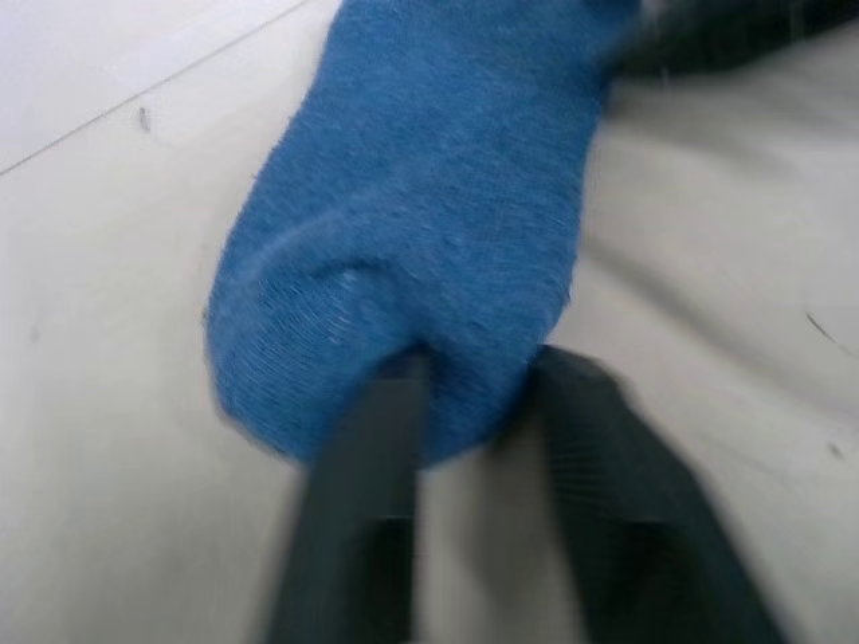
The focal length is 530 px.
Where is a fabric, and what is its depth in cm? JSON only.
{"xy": [410, 215], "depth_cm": 10.8}
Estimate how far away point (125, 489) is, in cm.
9.6
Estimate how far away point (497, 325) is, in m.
0.094
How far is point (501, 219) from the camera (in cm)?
11.0
